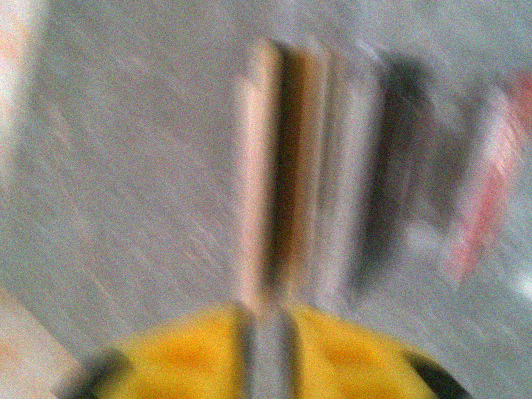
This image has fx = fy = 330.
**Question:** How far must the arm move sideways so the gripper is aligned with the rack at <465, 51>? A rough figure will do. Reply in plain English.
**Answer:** Just about 10 centimeters to the right.

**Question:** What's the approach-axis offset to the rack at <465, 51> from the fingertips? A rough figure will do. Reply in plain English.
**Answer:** Around 11 centimeters to go.

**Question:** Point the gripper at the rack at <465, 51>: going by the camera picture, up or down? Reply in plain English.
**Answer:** Up, in its own frame.

